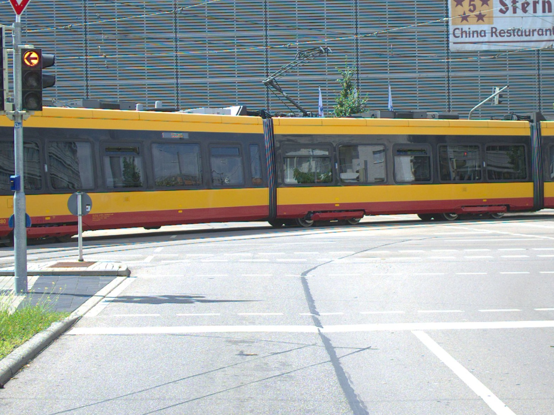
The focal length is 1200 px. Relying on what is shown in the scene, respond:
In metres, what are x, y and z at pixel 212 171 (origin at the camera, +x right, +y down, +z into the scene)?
(-1.93, -1.09, 36.30)

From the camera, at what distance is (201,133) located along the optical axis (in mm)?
32927

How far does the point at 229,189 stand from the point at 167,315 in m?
20.1

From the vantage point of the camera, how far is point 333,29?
7127 centimetres

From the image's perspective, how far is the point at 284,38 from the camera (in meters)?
71.3

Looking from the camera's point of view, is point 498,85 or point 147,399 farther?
point 498,85

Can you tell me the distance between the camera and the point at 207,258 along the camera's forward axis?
22.9 meters

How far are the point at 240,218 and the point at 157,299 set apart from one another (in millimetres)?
18914

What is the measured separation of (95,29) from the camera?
235ft

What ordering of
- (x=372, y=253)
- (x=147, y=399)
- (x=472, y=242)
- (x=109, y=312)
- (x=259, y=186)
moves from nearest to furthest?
(x=147, y=399), (x=109, y=312), (x=372, y=253), (x=472, y=242), (x=259, y=186)

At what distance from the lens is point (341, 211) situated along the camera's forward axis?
3714cm

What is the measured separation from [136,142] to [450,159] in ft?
39.5

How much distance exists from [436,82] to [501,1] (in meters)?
6.06

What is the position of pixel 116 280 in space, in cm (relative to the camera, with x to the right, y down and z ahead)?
(-240, 108, 1799)

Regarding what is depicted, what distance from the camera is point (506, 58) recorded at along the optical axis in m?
71.0

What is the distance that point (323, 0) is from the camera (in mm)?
71202

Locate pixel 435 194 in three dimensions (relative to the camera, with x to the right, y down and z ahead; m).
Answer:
(5.08, -0.43, 38.64)

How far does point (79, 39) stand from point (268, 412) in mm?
65767

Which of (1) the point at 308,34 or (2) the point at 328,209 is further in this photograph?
(1) the point at 308,34

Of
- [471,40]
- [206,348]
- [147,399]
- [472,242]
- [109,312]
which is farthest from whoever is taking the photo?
[471,40]

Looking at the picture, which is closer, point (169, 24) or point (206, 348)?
point (206, 348)

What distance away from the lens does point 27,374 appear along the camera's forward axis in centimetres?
938

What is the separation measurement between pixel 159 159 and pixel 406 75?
41.4m
